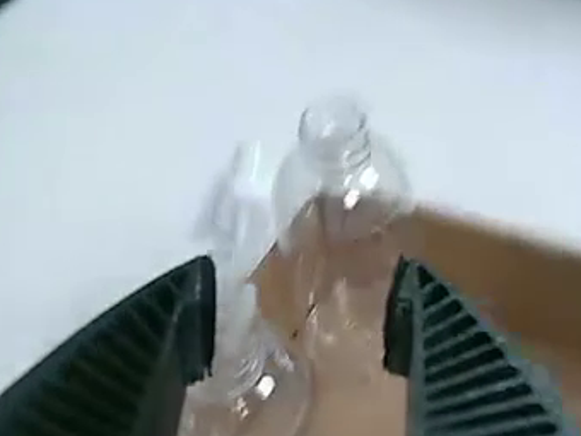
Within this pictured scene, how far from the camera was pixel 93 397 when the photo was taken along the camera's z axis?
102 millimetres

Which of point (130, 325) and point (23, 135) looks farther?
point (23, 135)

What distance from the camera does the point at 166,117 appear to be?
0.44m

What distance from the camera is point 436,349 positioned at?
11.3 cm

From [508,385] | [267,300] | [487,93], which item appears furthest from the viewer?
[487,93]

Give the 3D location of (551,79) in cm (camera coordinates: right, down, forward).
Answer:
(13.5, -7.2, 40.8)

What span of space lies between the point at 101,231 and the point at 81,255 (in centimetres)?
1.7

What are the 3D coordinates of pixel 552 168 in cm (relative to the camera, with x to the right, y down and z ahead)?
(12.0, -2.3, 36.3)

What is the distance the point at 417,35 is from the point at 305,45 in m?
0.07

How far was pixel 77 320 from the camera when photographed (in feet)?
1.13

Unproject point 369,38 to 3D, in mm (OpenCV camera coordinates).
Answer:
(47, -107, 461)

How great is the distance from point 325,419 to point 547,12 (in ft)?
0.92

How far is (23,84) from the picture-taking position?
49.5cm

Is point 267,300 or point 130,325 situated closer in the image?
point 130,325

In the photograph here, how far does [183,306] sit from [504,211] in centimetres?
25.2

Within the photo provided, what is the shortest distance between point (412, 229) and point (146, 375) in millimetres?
187

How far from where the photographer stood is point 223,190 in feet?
1.28

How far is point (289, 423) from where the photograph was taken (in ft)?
0.95

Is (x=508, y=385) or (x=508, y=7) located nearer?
(x=508, y=385)

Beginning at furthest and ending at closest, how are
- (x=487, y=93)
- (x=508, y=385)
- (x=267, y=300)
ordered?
(x=487, y=93)
(x=267, y=300)
(x=508, y=385)

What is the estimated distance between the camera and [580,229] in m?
0.34

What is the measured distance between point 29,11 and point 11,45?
4.5 cm

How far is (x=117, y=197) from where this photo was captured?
399 mm
